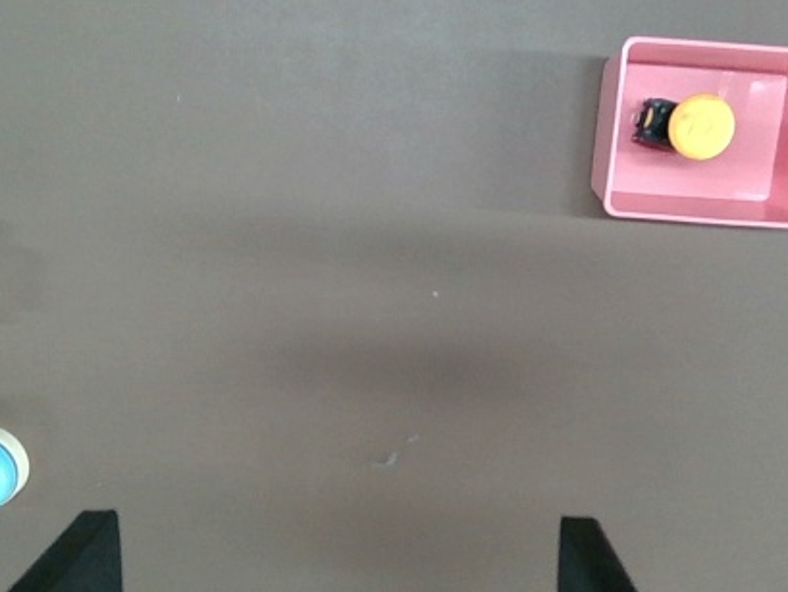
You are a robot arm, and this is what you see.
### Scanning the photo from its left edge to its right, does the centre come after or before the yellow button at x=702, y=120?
Before

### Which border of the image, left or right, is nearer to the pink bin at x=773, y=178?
Right

